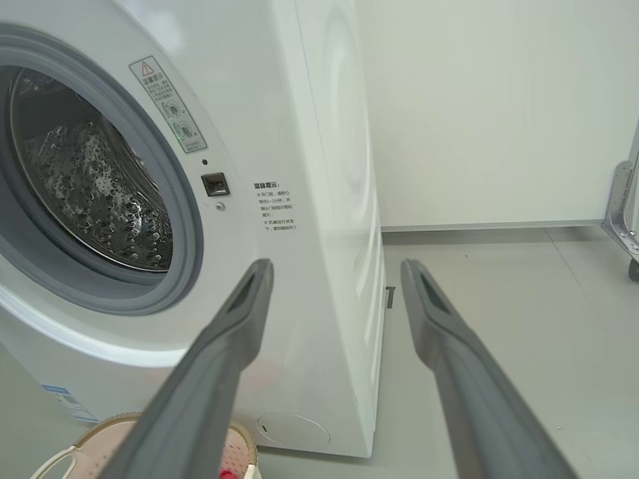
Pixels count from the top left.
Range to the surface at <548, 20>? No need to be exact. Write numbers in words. Sixty-seven centimetres.
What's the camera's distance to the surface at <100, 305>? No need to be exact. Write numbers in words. Forty-three centimetres.
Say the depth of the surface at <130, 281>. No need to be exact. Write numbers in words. Forty-nine centimetres.
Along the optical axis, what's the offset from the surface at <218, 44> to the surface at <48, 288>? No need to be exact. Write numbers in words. Twenty-one centimetres.
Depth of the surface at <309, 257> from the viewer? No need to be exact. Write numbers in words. Thirty centimetres.
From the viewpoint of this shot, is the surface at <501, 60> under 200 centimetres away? Yes.
